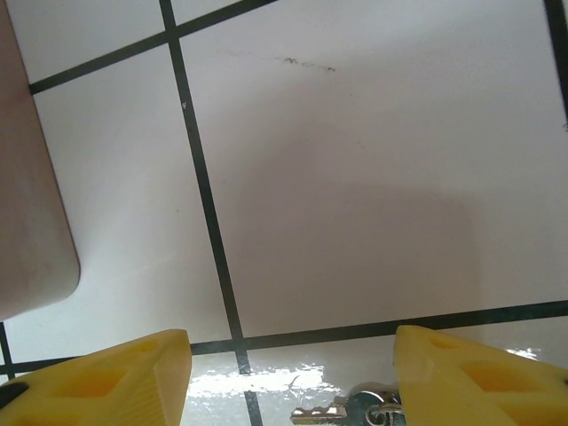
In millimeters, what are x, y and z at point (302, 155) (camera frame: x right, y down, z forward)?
(5, -18, 102)

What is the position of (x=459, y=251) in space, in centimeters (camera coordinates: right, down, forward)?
(4.7, 0.9, 9.3)

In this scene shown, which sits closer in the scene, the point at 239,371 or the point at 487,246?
the point at 487,246

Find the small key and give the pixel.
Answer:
(342, 413)

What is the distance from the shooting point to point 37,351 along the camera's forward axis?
0.435 ft

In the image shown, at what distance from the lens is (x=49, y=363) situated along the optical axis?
0.13m

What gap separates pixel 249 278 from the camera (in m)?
0.11

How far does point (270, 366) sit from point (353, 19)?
104 millimetres

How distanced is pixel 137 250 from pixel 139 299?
0.02 metres

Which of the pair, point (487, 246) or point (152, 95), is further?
point (152, 95)

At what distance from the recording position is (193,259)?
0.371 feet

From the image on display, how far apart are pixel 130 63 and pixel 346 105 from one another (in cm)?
7.2

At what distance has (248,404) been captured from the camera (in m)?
0.11

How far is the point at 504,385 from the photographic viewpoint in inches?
2.77

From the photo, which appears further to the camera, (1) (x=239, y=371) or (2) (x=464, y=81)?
(1) (x=239, y=371)

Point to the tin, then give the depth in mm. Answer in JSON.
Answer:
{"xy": [31, 223], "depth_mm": 112}

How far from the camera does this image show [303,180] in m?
0.10

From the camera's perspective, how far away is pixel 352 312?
3.98 inches

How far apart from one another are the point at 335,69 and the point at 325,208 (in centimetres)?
3.9
